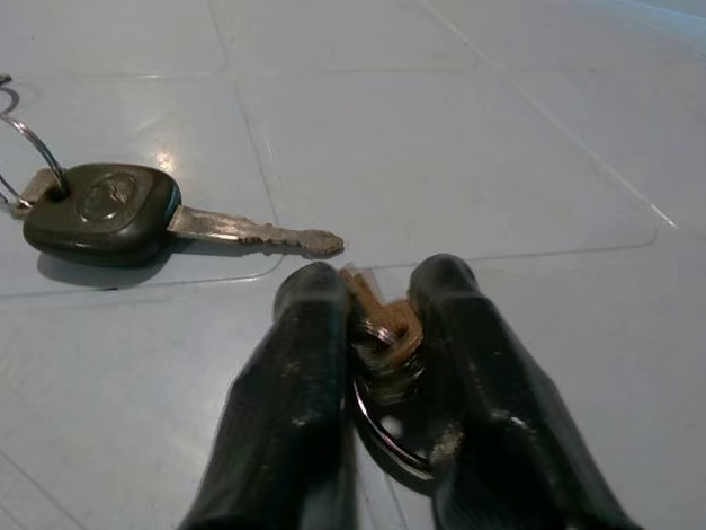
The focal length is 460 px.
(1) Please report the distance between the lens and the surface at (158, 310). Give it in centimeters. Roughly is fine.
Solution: ~11 cm
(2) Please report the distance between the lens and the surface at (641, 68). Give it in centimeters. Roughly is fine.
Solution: ~23 cm
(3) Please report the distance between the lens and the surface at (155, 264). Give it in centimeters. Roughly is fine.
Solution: ~12 cm
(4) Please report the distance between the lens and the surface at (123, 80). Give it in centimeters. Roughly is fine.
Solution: ~19 cm
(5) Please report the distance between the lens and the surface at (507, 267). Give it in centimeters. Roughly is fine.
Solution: ~13 cm
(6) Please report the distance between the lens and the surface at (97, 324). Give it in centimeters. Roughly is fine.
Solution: ~11 cm
